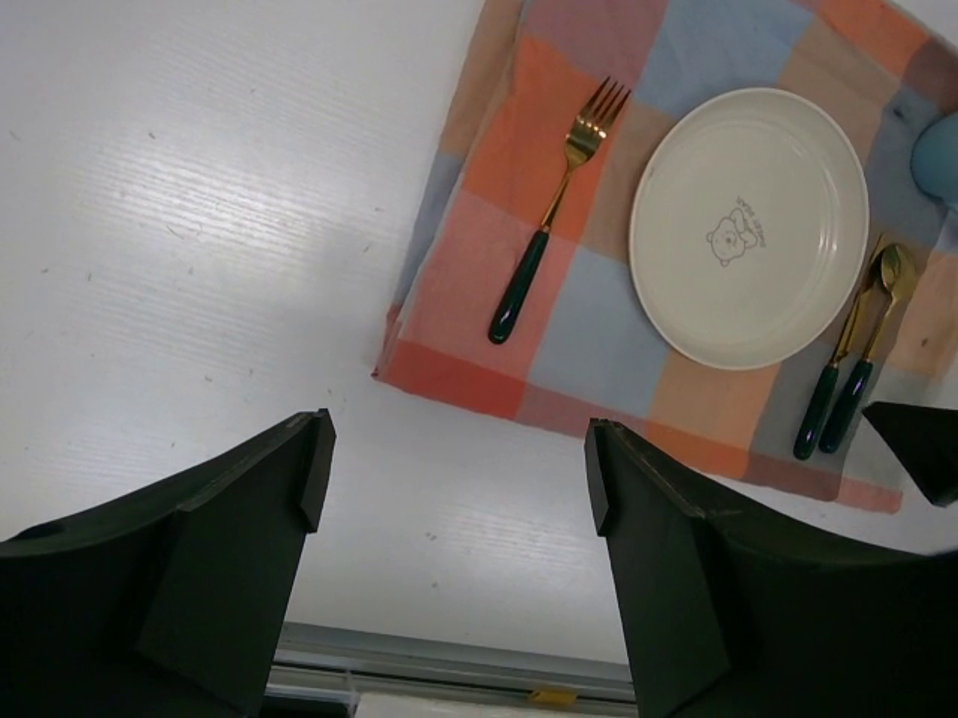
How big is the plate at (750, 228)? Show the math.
Actual span ≈ 19.8 cm
Edges: (748, 90), (748, 368)
Apparent span = 368 - 90 = 278 px
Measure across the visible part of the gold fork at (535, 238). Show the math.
Actual span ≈ 18.8 cm
Edges: (488, 335), (614, 82)
Apparent span = √((614 - 488)² + (335 - 82)²) = 283 px
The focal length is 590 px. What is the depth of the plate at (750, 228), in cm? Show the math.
Distance from the camera = focal length · actual span / apparent span = 590 · 19.8 / 278 = 42.0 cm
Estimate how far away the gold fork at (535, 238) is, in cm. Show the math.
Distance from the camera = focal length · actual span / apparent span = 590 · 18.8 / 283 = 39.2 cm
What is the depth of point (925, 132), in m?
0.461
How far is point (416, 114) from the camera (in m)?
0.375
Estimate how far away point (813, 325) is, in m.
0.449
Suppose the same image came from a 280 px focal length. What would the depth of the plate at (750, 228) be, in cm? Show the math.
Distance from the camera = focal length · actual span / apparent span = 280 · 19.8 / 278 = 19.9 cm
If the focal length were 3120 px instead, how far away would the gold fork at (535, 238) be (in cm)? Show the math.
Distance from the camera = focal length · actual span / apparent span = 3120 · 18.8 / 283 = 207.3 cm
